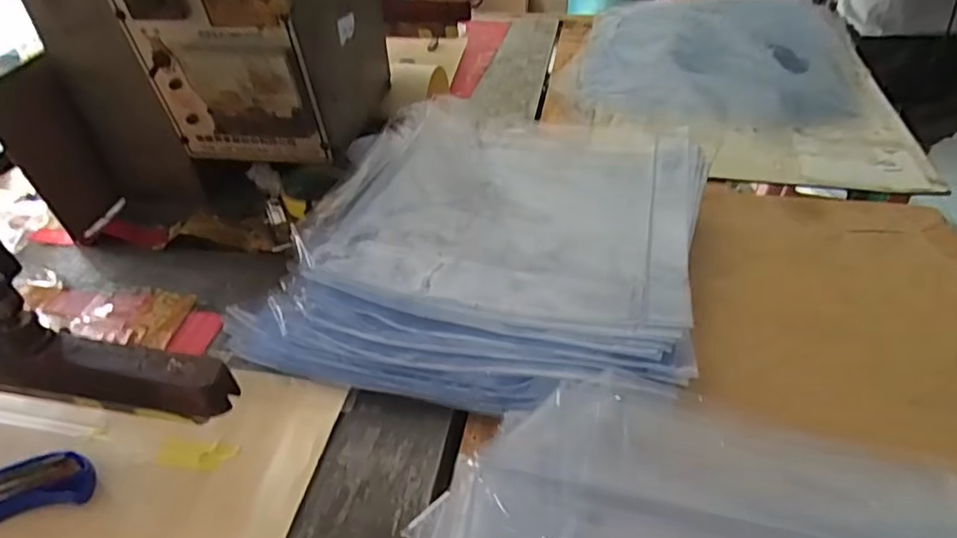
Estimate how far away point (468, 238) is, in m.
0.470
